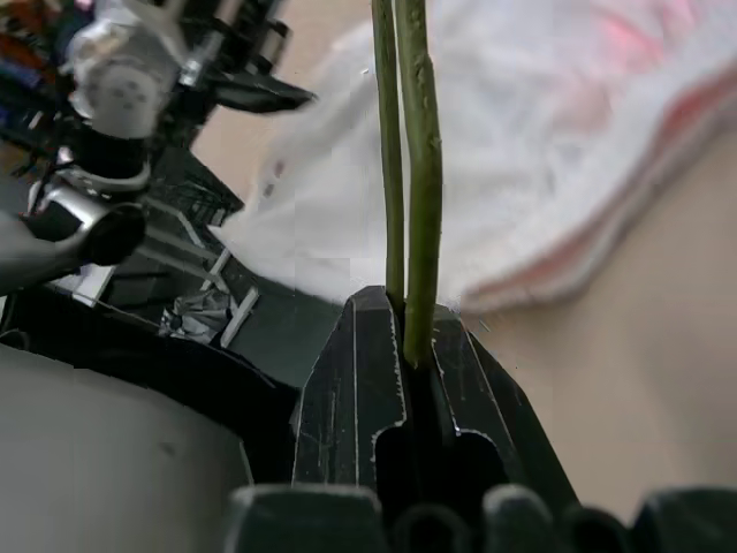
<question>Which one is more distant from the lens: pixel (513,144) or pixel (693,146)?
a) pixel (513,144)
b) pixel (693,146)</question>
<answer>a</answer>
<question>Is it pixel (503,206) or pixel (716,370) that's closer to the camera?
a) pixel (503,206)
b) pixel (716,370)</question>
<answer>b</answer>
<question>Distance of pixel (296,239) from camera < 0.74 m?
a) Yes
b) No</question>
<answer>a</answer>
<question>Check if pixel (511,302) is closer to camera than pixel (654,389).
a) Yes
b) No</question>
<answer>b</answer>
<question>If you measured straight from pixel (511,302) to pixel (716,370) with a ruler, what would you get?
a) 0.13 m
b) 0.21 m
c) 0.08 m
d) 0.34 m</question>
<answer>c</answer>
